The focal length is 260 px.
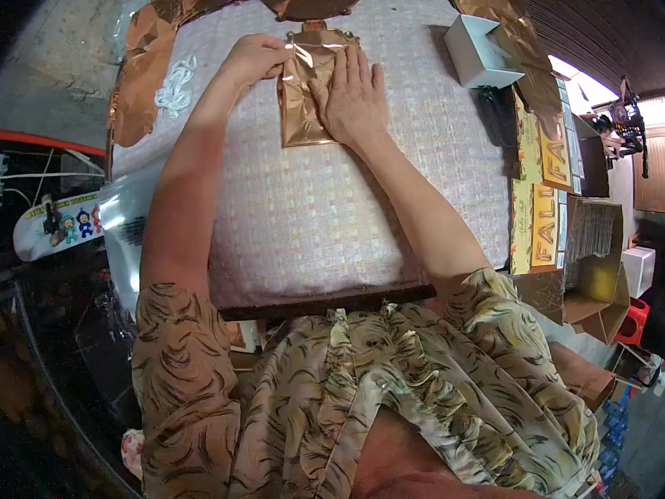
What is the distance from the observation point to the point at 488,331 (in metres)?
0.218

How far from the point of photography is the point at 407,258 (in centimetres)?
36.6

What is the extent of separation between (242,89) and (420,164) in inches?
10.69

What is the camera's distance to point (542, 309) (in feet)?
2.214

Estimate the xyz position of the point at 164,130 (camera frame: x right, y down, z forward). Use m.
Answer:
(-0.286, -0.197, 0.330)

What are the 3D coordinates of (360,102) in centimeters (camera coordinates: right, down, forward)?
(3.6, -20.1, 31.0)

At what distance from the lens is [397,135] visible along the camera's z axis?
348 millimetres

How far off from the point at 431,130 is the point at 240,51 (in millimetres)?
297

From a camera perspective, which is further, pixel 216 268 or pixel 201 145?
pixel 216 268

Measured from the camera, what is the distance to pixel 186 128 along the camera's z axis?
0.224 meters

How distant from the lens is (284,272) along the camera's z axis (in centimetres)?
36.5

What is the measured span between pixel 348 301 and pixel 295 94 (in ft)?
1.042

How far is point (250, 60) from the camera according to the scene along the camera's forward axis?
231 millimetres

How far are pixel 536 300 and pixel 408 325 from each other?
2.646ft

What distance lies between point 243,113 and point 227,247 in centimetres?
20.7

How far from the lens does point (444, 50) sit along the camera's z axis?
31.9 cm

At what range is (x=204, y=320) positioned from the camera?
216 mm

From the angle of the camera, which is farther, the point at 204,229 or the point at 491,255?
the point at 491,255

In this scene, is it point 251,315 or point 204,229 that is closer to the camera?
point 204,229

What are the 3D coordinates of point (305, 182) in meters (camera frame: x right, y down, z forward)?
(-0.039, -0.096, 0.357)

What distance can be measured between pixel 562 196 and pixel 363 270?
425 mm
